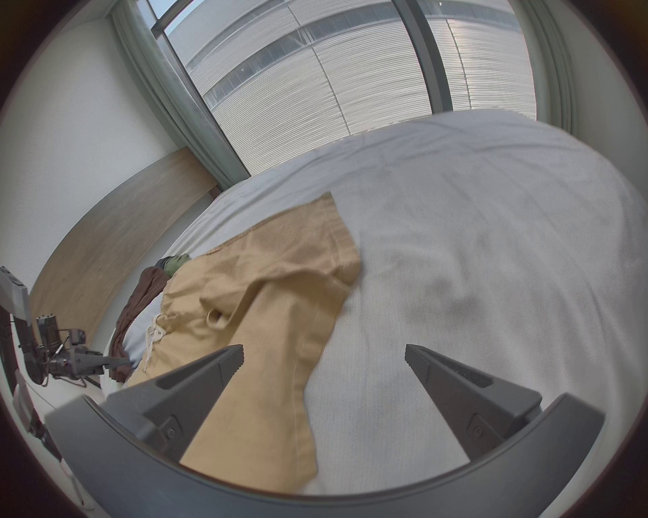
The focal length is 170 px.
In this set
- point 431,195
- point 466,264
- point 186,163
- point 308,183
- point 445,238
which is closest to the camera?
point 466,264

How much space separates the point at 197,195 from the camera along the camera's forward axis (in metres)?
1.008

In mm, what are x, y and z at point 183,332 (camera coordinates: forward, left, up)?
(230, 232, -119)

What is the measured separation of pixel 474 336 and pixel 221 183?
151.5 cm

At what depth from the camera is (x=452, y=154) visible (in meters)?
0.285

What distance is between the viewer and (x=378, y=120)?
836 mm

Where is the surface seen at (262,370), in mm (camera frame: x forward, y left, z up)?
(121, 48, -88)

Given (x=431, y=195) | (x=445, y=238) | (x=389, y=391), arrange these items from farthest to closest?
(x=431, y=195) > (x=445, y=238) > (x=389, y=391)

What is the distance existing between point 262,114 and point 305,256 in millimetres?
1169

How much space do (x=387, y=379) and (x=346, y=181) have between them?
0.369 m

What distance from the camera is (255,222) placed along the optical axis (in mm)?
414

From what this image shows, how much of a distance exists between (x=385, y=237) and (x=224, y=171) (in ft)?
4.382

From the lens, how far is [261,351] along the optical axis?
13.3cm

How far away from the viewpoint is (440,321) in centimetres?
11.5

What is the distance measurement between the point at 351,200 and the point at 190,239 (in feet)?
2.266

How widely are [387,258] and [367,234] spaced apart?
0.168 ft

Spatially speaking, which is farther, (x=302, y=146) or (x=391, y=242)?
(x=302, y=146)

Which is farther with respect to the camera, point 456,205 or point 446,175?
point 446,175

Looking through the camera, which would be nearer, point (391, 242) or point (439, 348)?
point (439, 348)

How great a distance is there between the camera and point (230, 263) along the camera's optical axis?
0.311m

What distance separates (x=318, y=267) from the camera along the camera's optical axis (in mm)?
188

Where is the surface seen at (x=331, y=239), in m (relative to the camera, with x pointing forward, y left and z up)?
(0.231, -0.011, 0.026)

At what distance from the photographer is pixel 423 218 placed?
19.9cm
